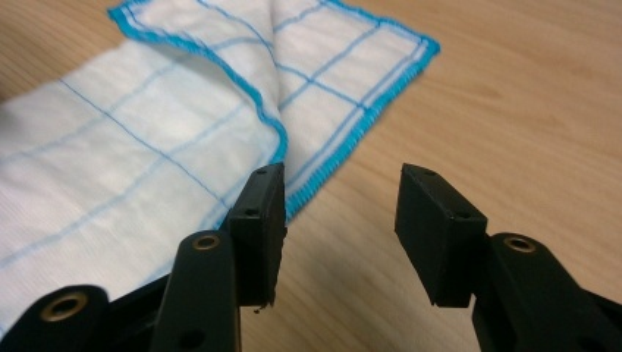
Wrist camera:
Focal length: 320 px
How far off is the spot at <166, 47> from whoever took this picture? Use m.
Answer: 0.185m.
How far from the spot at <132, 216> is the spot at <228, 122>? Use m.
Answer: 0.065m.
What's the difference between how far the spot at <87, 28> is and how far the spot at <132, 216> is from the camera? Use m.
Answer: 0.072m.
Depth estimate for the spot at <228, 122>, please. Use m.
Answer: 0.168m.
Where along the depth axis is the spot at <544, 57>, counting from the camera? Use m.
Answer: 0.216m.
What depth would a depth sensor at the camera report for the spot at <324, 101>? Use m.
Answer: 0.181m.
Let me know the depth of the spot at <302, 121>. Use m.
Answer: 0.172m.
